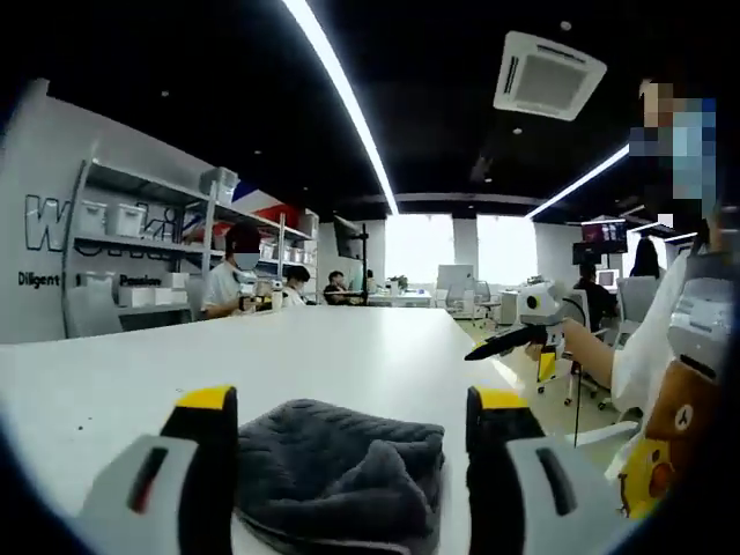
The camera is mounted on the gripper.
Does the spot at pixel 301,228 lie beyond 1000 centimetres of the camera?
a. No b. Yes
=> a. No
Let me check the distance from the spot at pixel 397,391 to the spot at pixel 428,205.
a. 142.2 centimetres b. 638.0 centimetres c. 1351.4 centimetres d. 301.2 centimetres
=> b. 638.0 centimetres
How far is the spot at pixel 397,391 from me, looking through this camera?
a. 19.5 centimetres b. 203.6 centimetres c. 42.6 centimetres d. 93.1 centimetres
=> c. 42.6 centimetres
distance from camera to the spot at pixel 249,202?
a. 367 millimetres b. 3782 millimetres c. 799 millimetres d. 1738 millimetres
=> b. 3782 millimetres
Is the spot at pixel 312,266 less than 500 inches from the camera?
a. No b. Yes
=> b. Yes
